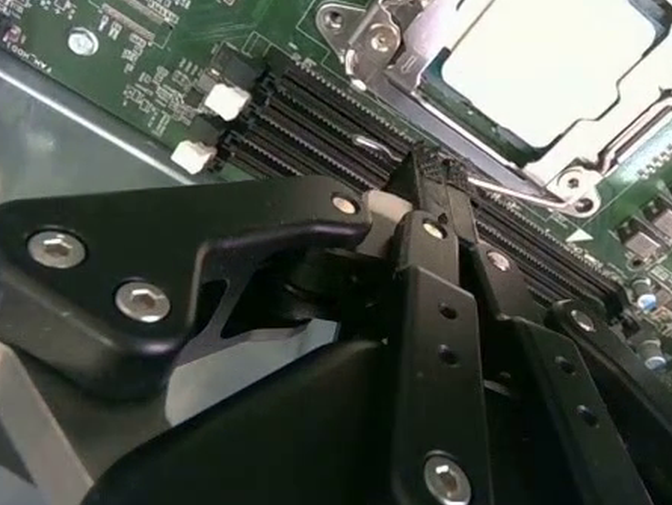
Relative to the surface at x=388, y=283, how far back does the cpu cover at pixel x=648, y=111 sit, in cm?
5.2 cm.
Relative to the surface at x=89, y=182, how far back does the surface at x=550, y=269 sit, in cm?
3.1 cm.
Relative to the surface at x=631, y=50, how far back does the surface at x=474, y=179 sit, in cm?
3.6 cm.
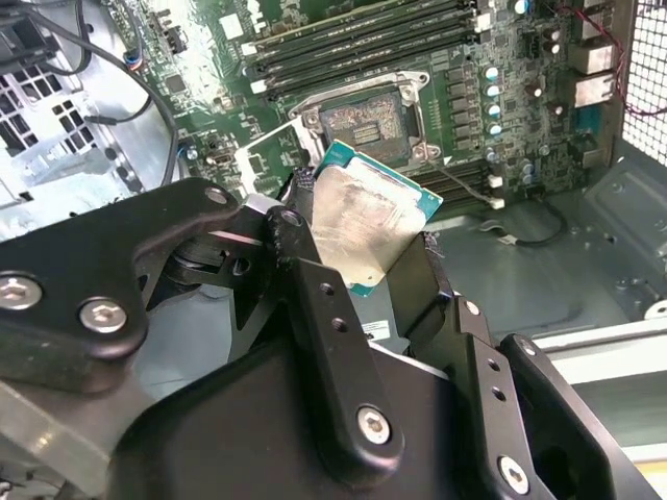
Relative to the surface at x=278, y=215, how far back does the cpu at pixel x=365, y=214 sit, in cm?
3.1 cm.
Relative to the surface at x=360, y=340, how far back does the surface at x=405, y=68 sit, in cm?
20.4 cm.
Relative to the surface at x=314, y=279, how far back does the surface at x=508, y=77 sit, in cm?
19.6 cm.
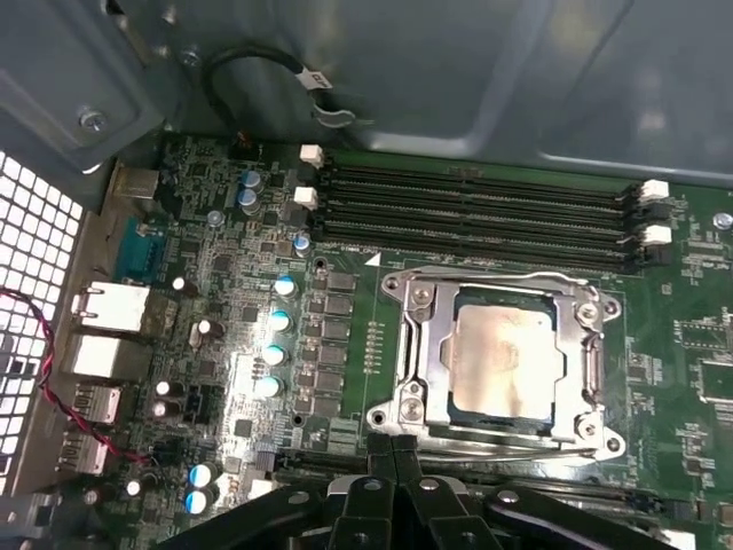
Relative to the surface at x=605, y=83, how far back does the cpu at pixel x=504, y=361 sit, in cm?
2.4 cm.
